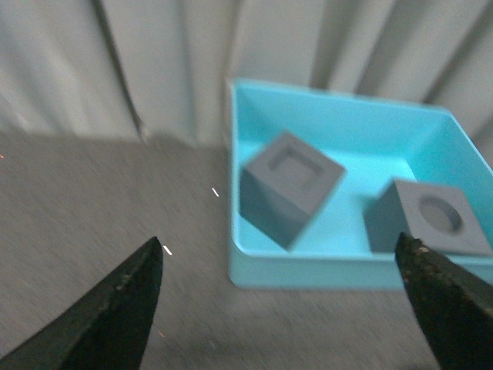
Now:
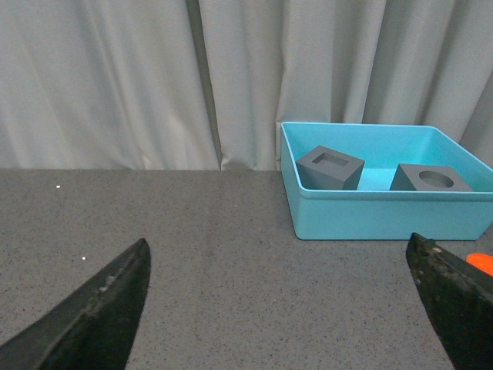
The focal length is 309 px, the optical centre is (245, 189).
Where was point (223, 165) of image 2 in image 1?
[144, 136]
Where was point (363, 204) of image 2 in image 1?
[334, 267]
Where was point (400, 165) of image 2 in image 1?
[394, 180]
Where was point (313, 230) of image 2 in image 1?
[253, 282]
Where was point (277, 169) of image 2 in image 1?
[226, 147]
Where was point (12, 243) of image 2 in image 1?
out of view
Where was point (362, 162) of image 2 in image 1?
[343, 172]
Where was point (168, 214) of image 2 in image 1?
[40, 226]
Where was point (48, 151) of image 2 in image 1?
out of view
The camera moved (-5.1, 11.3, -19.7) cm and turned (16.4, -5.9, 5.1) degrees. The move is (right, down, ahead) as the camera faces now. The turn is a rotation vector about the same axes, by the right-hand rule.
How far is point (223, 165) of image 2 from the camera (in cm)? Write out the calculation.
Same point in image 1: (144, 136)
Lens distortion: small
Without the rotation = (144, 136) rotated by (-16.4, 5.9, -5.1) degrees = (178, 233)
Parallax in y = 233 - 165 = 68 px
Pixels from centre = 233 - 189 = 44 px
Depth = (focal length · move down - pixels from centre · move ahead) / parallax = (309 · 11.3 - 44 · (-19.7)) / 68 = (3491.7 - (-866.8)) / 68 = 4358.5 / 68 = 64.1 cm
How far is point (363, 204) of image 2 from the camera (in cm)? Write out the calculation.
Same point in image 1: (334, 267)
Lens distortion: small
Without the rotation = (334, 267) rotated by (-16.4, 5.9, -5.1) degrees = (396, 365)
Parallax in y = 365 - 204 = 161 px
Pixels from centre = 365 - 189 = 176 px
Depth = (focal length · move down - pixels from centre · move ahead) / parallax = (309 · 11.3 - 176 · (-19.7)) / 161 = (3491.7 - (-3467.2)) / 161 = 6958.9 / 161 = 43.2 cm
